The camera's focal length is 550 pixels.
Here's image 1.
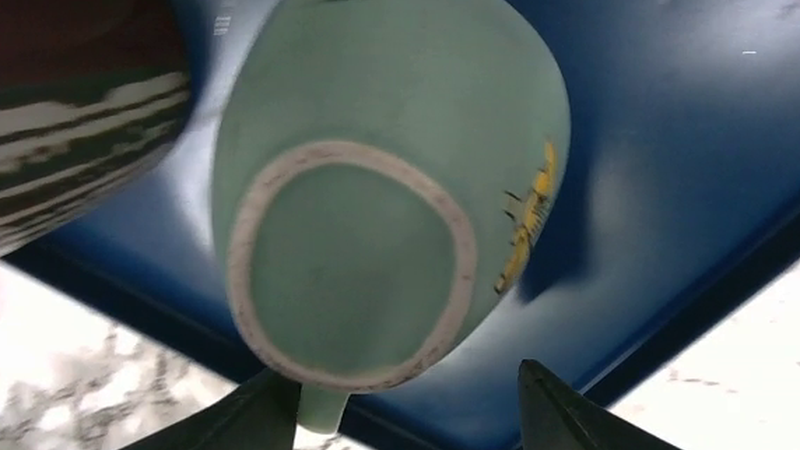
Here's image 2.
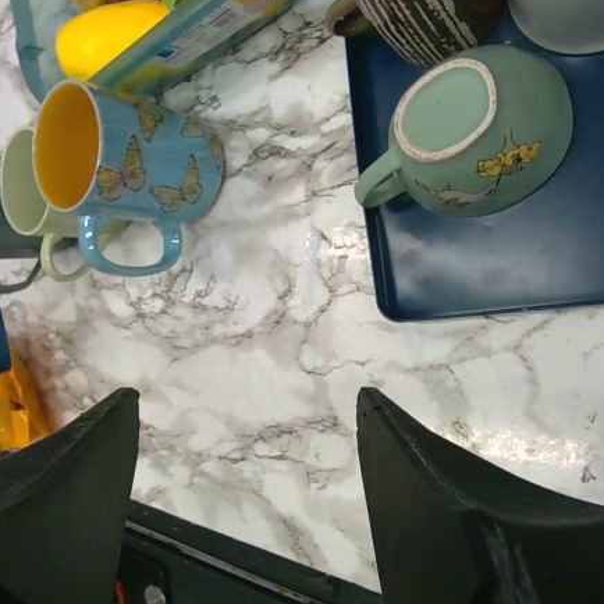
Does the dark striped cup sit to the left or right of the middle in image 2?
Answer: right
